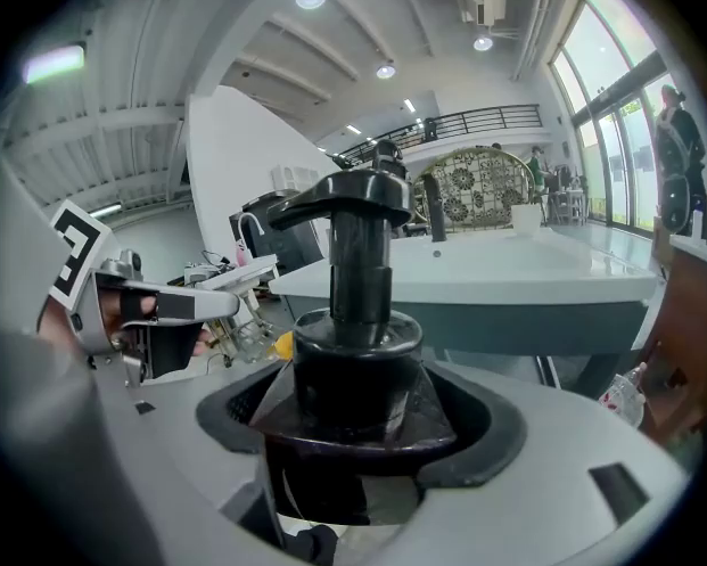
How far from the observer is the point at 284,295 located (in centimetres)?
40.9

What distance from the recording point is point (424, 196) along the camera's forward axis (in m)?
0.595

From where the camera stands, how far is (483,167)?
404 mm

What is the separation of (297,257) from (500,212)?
1473 mm

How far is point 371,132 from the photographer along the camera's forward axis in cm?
479.1

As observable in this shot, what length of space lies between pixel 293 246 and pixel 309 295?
4.196 feet

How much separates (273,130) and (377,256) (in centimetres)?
396.2

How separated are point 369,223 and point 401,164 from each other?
1470 millimetres

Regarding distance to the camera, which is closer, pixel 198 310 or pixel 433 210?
pixel 198 310

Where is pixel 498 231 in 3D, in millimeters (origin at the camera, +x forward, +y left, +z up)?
(411, -430, 151)

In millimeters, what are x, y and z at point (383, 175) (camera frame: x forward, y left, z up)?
(61, -12, 42)

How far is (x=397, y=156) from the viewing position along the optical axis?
107.7 cm

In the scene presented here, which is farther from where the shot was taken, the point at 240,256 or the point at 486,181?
the point at 240,256

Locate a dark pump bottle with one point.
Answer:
(355, 376)

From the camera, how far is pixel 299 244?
4.964 ft

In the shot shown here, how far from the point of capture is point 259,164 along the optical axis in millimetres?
2229

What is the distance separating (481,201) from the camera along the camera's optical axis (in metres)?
0.479

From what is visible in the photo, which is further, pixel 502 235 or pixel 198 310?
pixel 502 235
